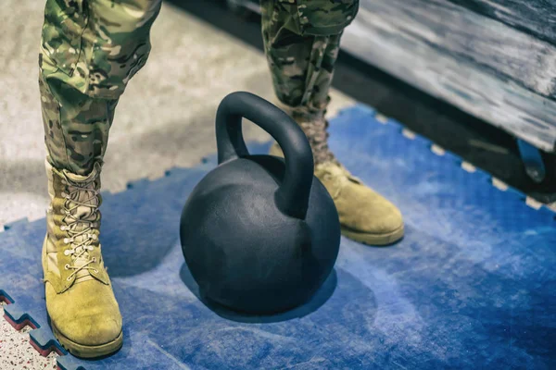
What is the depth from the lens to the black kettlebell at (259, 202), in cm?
165.3
